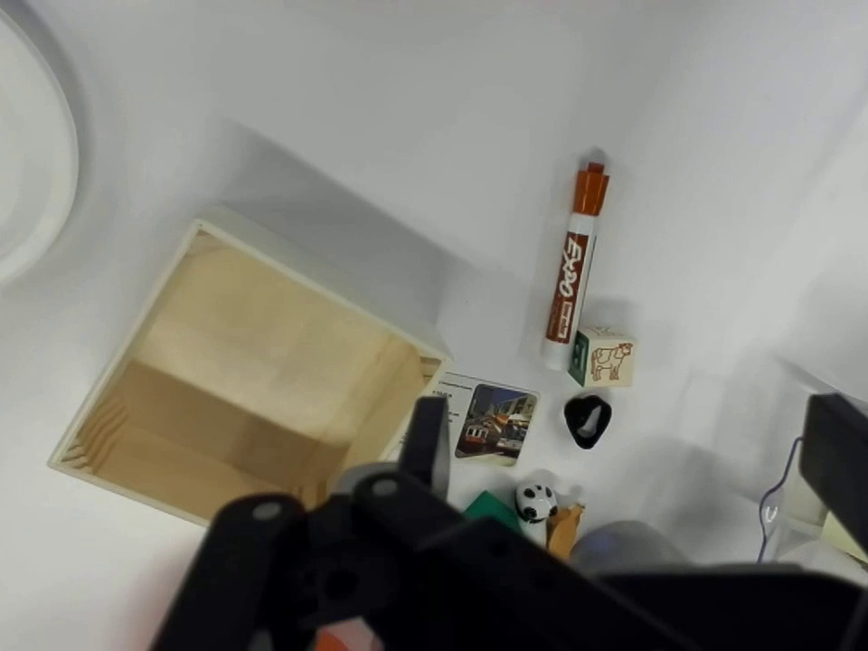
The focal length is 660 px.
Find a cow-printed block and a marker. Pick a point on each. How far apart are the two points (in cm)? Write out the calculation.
Cow-printed block: at (607, 360), depth ≈ 38.6 cm
Marker: at (570, 271), depth ≈ 37.7 cm
Offset across the image ≈ 5.5 cm
Depth offset = 38.6 − 37.7 = 0.9 cm
Distance = √(offset across the image² + depth offset²) = √(5.5² + 0.9²) = 5.6 cm
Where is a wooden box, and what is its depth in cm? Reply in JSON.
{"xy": [229, 344], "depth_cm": 35.7}
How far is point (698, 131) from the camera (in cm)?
39.0
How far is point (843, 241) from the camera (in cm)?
43.5
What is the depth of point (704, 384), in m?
0.446
